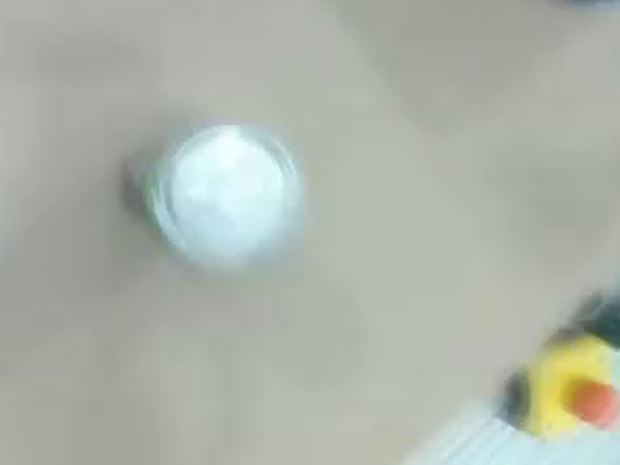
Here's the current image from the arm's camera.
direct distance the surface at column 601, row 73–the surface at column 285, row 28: 9.2in
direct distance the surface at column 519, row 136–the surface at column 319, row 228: 5.9in
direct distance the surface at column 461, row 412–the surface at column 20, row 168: 12.5in
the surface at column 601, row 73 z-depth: 20.1in
